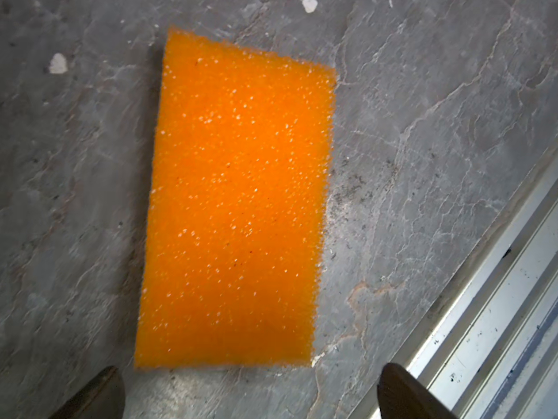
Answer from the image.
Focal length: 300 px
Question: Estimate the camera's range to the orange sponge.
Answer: 11.3 centimetres.

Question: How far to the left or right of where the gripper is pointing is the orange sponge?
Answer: 0.5 centimetres left.

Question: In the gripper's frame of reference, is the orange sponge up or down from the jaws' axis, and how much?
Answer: 4.1 centimetres up.

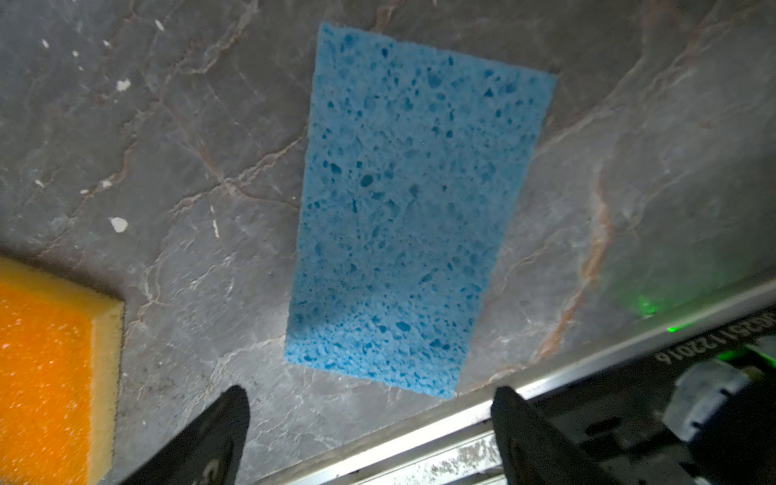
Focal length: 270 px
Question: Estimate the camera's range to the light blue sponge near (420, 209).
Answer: 9.7 centimetres.

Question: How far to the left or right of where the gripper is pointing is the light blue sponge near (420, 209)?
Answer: 1.9 centimetres right.

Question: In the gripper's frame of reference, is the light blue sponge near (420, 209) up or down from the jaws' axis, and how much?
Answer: 5.3 centimetres up.

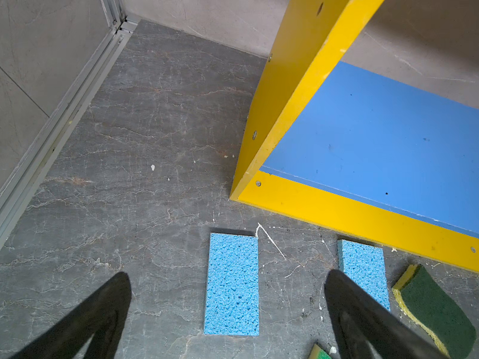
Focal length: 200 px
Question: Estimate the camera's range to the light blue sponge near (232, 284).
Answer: 29.1 centimetres.

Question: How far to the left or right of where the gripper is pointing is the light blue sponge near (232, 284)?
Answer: 0.7 centimetres right.

